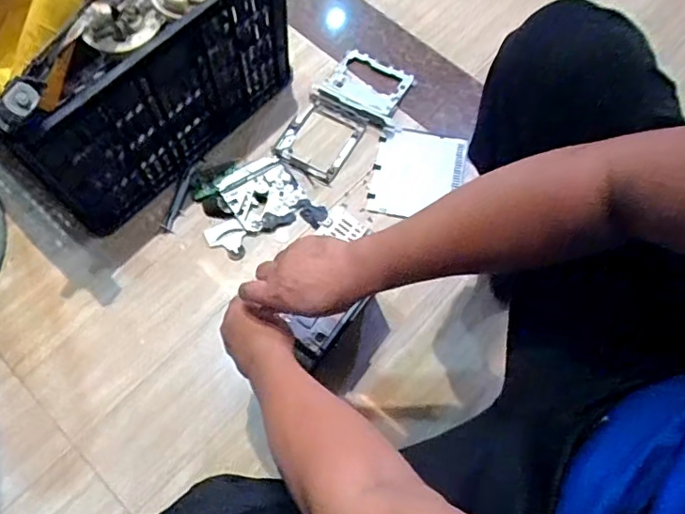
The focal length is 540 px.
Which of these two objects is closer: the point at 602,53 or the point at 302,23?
the point at 602,53

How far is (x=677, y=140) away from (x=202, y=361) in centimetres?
70.7

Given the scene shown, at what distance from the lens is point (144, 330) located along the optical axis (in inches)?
34.25

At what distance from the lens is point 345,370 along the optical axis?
85.9 centimetres

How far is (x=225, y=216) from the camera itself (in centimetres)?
94.9

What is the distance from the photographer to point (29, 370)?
2.764 ft

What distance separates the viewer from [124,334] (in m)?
0.863

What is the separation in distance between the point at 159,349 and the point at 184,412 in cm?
11.2

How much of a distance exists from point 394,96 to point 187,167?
423 millimetres

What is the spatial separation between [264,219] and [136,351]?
12.17 inches

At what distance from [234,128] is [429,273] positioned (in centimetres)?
63.1

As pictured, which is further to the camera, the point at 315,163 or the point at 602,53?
the point at 315,163

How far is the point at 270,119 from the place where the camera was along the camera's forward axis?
1.068 meters

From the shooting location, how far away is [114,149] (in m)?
0.825

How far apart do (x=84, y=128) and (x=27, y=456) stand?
0.501 m

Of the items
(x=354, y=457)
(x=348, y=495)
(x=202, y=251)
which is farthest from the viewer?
(x=202, y=251)

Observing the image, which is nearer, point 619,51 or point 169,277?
point 619,51

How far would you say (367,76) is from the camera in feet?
3.618

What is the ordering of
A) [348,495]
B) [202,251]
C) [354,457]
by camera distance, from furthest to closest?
[202,251] > [354,457] > [348,495]

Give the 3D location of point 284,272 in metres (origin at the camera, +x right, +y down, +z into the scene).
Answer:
(-0.060, 0.016, 0.550)

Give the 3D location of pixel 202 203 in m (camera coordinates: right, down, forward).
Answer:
(-0.249, -0.094, 0.958)

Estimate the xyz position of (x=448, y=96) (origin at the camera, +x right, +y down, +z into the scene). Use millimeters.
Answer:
(208, -316, 1105)

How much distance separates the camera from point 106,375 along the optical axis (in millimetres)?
842
